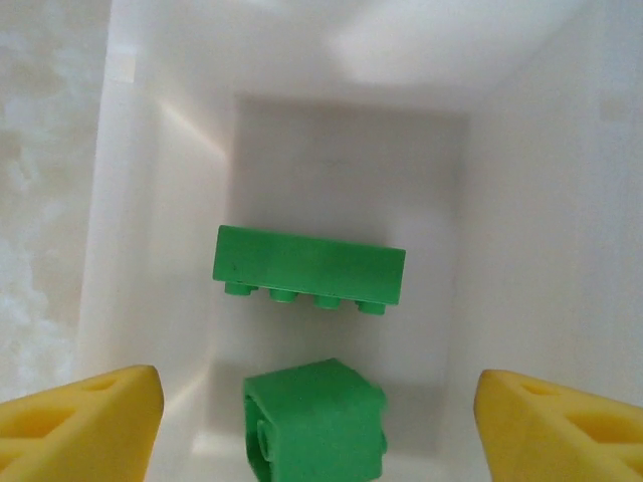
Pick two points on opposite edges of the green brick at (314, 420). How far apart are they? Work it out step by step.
Real size ≈ 4.7 cm
Edges: (245, 420), (380, 420)
Size in pixels = 380 - 245 = 135 px
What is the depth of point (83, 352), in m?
0.091
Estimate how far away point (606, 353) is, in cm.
8.5
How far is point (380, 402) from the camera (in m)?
0.129
